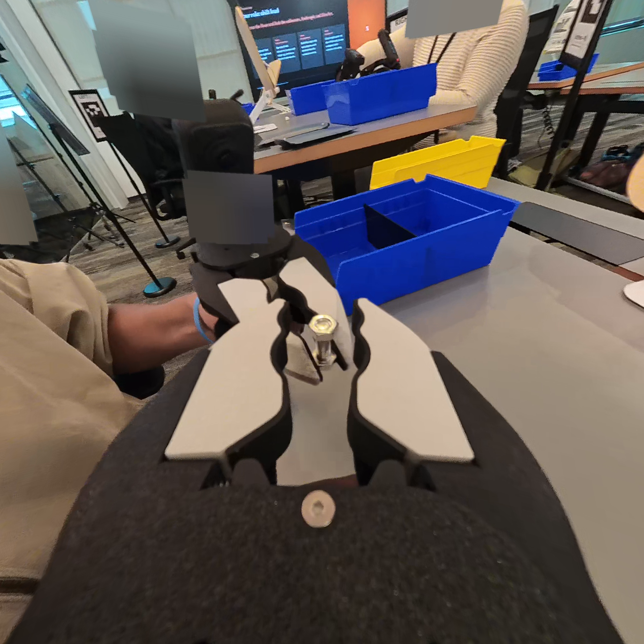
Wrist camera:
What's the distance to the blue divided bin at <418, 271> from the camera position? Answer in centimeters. The blue divided bin at <418, 271> lies at roughly 40.0 centimeters from the camera.
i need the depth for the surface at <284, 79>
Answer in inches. The distance between the lens and the surface at <284, 79> is 119.4 inches.
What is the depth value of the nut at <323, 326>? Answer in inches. The nut at <323, 326> sits 5.3 inches from the camera.
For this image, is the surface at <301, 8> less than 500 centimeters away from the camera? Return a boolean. True
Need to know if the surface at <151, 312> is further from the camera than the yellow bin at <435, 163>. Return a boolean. False
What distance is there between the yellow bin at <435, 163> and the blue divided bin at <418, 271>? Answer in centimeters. The distance separating the yellow bin at <435, 163> and the blue divided bin at <418, 271> is roughly 35.7 centimeters.
